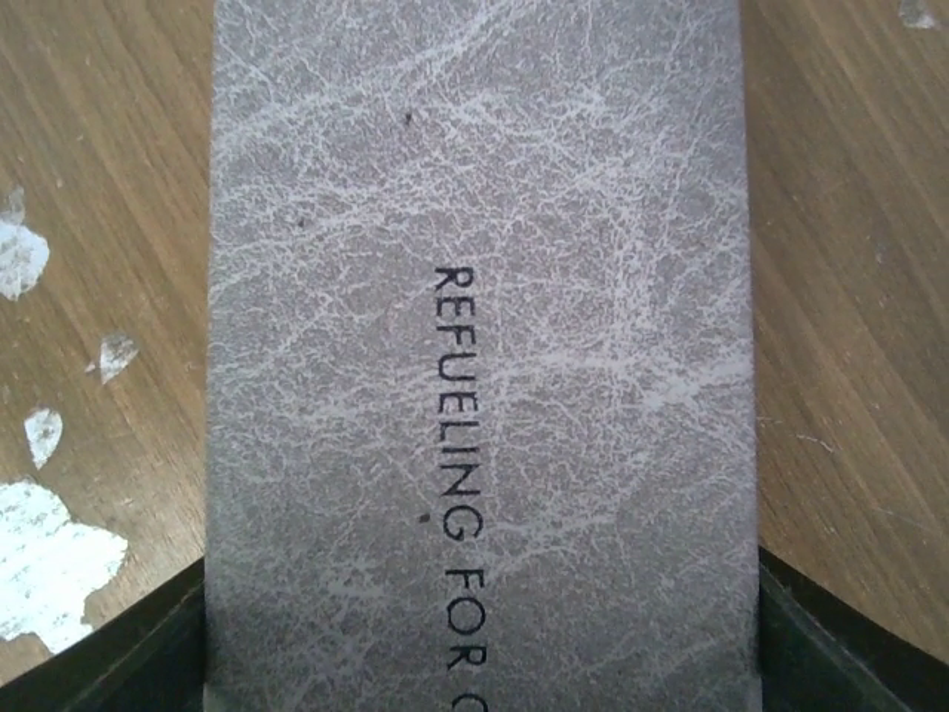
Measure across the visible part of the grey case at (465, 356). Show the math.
Real size ≈ 6.2 cm
Edge pixels: (209, 356), (751, 356)
Apparent size = 751 - 209 = 542 px
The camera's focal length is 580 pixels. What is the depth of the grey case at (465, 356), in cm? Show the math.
Depth = focal length × real size / apparent size = 580 × 6.2 / 542 = 6.6 cm
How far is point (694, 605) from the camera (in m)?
0.065
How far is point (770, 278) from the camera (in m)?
0.101
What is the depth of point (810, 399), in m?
0.100
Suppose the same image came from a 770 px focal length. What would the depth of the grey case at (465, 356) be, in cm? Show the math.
Depth = focal length × real size / apparent size = 770 × 6.2 / 542 = 8.8 cm
